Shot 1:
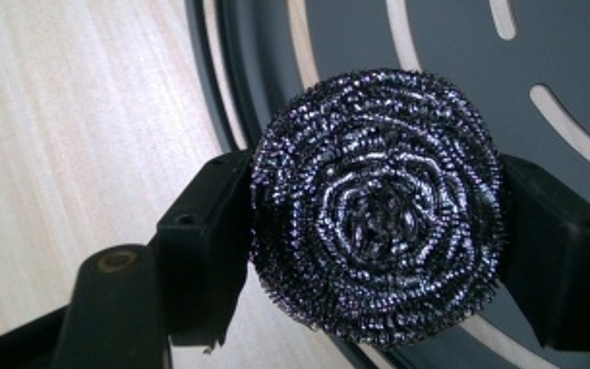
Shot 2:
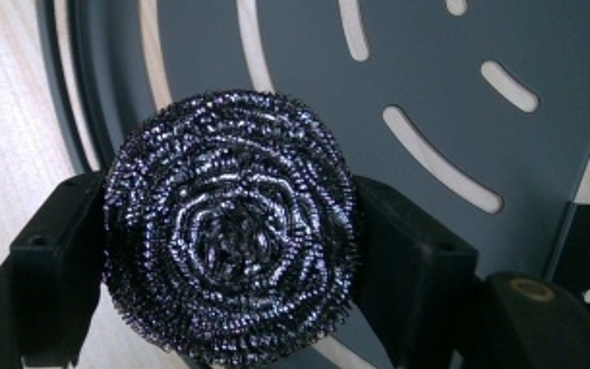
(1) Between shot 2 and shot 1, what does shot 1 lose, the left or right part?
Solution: right
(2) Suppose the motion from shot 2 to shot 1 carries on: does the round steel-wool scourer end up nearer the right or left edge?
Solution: right
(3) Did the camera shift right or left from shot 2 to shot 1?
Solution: left
